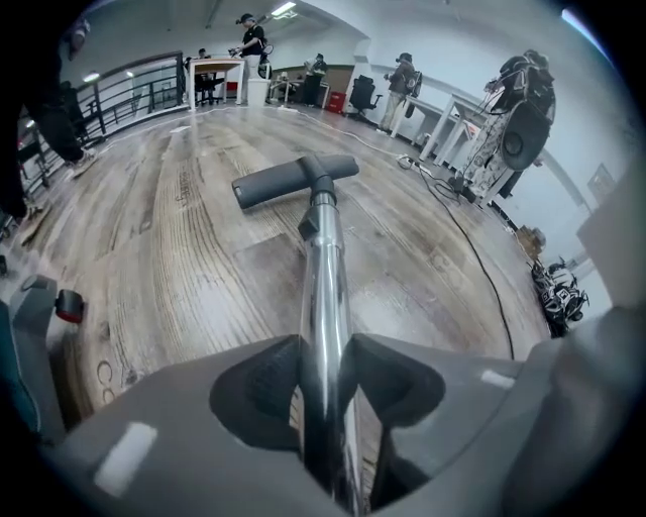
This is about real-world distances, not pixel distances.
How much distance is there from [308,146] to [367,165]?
0.24m

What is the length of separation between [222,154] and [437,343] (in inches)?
26.03

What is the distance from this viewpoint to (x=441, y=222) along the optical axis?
1.348 ft

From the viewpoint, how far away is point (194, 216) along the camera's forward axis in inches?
8.08

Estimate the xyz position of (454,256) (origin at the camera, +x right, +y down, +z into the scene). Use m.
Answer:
(0.331, -0.010, 0.317)

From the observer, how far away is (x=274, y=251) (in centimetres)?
20.5

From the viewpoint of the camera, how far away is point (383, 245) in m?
0.27

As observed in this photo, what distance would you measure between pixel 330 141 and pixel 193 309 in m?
0.82

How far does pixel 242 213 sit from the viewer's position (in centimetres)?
23.3

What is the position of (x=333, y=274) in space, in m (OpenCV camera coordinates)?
(0.008, 0.012, 0.131)

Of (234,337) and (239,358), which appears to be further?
(234,337)

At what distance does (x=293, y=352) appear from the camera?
3.80 inches

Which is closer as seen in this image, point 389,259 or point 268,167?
point 389,259

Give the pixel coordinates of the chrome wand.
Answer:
(323,262)

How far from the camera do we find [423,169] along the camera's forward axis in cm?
70.8

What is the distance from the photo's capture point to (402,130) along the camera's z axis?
2.23 m

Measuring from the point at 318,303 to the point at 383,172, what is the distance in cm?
60.5

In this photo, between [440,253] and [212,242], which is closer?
[212,242]
